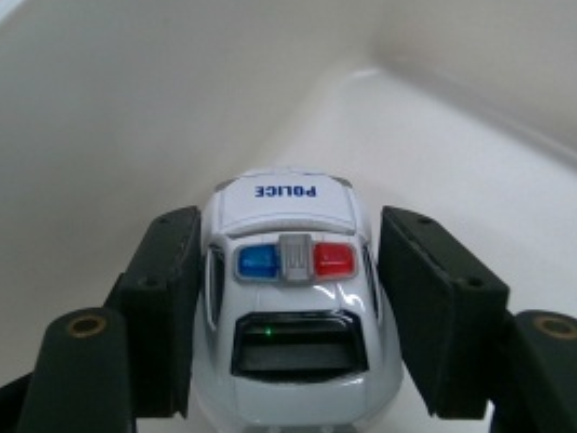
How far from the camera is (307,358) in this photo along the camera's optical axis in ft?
0.257

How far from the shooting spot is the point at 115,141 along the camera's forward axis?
93 mm

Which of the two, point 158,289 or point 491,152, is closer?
point 158,289

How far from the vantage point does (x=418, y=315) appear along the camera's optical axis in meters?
0.083

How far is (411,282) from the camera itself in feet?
0.279

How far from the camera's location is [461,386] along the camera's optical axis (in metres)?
0.076

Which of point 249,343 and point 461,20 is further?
point 461,20

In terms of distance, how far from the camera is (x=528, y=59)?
142 millimetres

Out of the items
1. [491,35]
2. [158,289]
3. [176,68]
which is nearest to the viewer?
[158,289]

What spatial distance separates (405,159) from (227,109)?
63 mm

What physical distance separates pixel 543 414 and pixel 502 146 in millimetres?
113

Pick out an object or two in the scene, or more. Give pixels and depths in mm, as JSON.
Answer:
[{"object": "white toy police car", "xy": [290, 228], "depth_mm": 87}, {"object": "white bin", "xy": [11, 165], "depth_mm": 75}]

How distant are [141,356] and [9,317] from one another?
0.041 m

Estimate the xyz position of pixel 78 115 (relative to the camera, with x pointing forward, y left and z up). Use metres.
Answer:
(0.082, 0.038, 0.018)

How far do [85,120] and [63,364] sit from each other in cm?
4.6

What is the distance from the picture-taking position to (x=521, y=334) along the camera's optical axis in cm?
6.9

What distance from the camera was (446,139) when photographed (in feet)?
0.515

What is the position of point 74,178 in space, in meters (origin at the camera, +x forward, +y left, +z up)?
(0.089, 0.042, 0.007)
